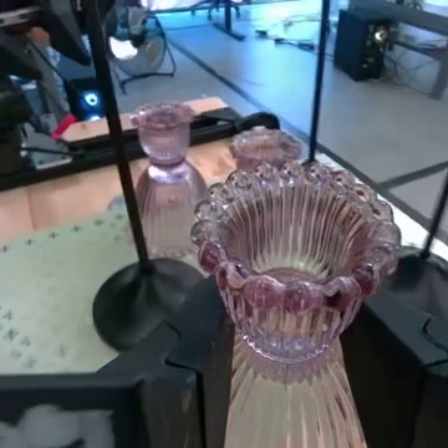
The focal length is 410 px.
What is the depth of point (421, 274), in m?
0.235
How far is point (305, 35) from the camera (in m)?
4.234
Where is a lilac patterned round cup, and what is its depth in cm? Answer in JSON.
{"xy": [298, 237], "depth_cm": 10.1}
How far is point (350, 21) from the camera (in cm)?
318.5
